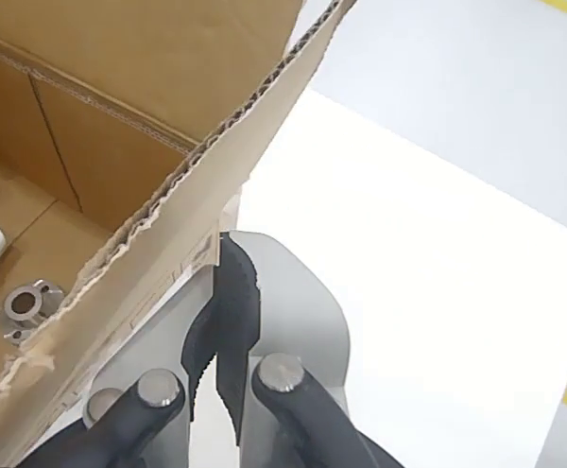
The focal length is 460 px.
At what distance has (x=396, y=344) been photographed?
37.6 centimetres

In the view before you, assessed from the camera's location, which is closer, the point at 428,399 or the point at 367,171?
the point at 428,399

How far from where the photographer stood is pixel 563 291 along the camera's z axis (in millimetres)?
431

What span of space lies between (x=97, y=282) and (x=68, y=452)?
1.40 inches

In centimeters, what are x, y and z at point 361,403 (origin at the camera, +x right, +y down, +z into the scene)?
(5.6, 13.0, 34.6)

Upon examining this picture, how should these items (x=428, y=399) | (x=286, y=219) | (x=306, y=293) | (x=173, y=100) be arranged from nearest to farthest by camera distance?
(x=306, y=293)
(x=173, y=100)
(x=428, y=399)
(x=286, y=219)

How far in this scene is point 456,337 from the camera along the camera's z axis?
0.389m

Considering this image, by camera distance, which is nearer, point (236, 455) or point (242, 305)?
point (242, 305)

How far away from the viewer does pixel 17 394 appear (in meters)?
0.080

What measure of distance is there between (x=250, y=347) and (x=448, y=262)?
1.187ft

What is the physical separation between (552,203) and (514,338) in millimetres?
1167

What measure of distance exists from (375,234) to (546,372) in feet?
0.595

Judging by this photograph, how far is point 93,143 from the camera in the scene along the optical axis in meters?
0.293

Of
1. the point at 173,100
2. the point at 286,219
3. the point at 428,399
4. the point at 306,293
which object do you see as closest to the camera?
the point at 306,293

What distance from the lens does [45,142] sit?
0.327 meters

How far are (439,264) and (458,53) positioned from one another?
59.45 inches

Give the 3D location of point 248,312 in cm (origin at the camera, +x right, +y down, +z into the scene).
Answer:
(-0.9, 1.8, 10.2)

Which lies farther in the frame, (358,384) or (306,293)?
(358,384)

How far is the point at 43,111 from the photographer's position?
29.5 centimetres

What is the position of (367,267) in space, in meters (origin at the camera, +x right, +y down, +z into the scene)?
(0.068, 0.031, 0.410)

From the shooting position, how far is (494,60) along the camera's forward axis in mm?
1719

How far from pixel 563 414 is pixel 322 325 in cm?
118.2

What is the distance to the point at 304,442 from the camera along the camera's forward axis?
7.5 cm
